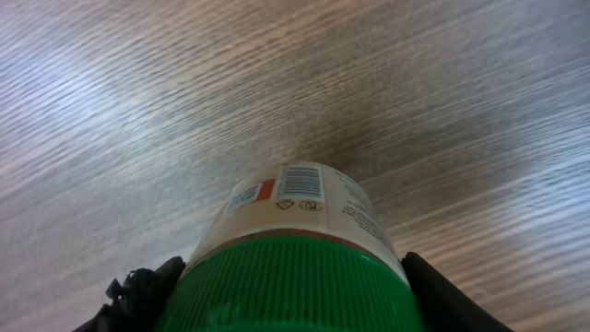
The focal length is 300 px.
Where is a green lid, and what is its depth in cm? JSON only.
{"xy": [281, 282], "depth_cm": 6.4}
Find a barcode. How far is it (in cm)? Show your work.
Location: (300, 185)
Edges: (280, 180), (322, 183)
Size in the image = √((322 - 280)² + (183 - 180)²) = 42 px
Physical size ≈ 1.4 cm
Distance from the camera = focal length × physical size / size in the image = 300 × 1.4 / 42 = 10.0 cm
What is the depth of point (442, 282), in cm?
7.8
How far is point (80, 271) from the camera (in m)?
0.202
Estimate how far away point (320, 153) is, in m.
0.170
